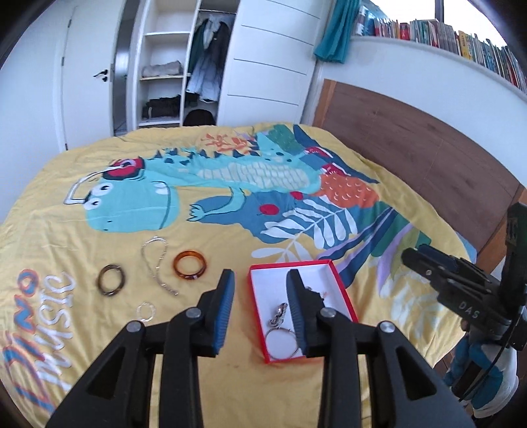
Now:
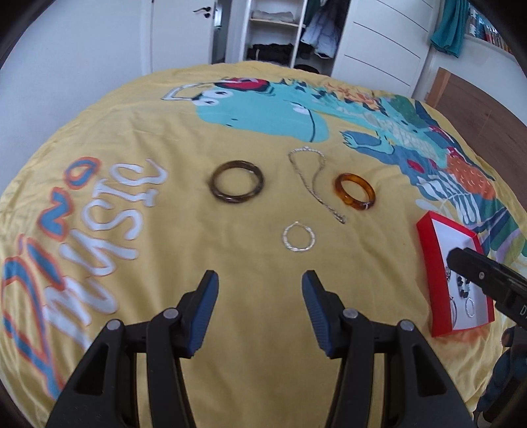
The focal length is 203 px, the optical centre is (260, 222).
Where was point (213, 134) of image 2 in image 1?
[96, 241]
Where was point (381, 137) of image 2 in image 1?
[235, 191]
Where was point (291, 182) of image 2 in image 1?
[142, 273]
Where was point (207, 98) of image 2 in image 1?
[94, 197]
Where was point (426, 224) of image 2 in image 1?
[249, 277]
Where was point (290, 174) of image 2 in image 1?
[141, 266]
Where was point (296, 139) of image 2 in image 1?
[148, 231]
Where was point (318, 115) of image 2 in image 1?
[175, 191]
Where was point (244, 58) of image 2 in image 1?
[139, 120]
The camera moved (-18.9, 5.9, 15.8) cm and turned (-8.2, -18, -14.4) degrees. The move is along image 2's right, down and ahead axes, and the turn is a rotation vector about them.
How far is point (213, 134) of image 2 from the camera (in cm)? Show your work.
Same point in image 1: (96, 241)
Lens distortion: too large to triangulate
Estimated depth ≈ 34.5 cm
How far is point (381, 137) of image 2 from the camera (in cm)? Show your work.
Same point in image 1: (235, 191)
Lens distortion: too large to triangulate
Estimated depth ≈ 46.8 cm
